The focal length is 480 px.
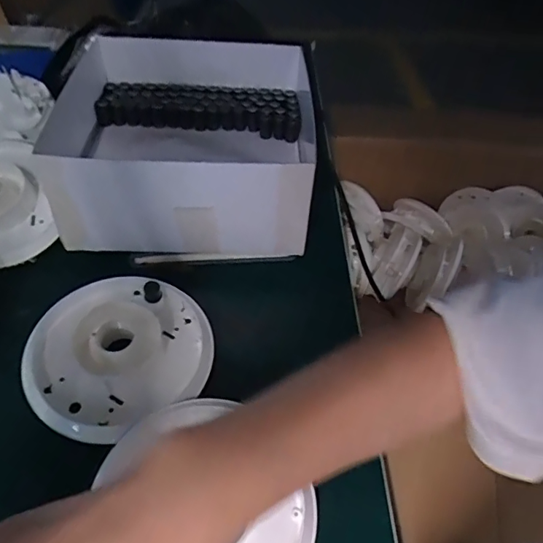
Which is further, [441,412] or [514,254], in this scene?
[514,254]

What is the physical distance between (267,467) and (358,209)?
64.3cm

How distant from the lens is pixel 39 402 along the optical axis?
30.5 centimetres

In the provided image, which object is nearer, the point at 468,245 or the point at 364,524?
the point at 364,524

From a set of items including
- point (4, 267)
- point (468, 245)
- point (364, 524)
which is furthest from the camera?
point (468, 245)

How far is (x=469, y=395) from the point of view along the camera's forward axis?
0.240m

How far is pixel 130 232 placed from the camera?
1.243ft

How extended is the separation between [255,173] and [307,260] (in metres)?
0.135

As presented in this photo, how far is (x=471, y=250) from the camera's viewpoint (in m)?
0.789

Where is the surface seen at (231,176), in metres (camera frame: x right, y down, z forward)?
(-0.028, -0.066, 0.334)

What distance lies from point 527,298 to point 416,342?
0.060m

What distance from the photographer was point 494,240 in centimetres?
86.7

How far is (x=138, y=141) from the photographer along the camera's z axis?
1.484 ft

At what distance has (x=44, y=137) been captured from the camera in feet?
1.128

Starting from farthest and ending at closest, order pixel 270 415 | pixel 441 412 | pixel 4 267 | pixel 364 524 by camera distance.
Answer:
pixel 4 267 → pixel 364 524 → pixel 441 412 → pixel 270 415

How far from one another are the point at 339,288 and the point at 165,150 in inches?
8.05

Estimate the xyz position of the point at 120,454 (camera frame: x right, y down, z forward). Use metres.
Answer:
(-0.089, 0.108, 0.284)

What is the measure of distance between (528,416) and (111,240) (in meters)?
0.310

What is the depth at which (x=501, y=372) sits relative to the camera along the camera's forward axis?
0.232m

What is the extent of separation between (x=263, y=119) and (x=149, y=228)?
0.575ft

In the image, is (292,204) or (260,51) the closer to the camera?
(292,204)

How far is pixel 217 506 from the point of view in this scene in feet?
0.573

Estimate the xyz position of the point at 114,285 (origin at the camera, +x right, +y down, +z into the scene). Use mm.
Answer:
(-118, 10, 360)
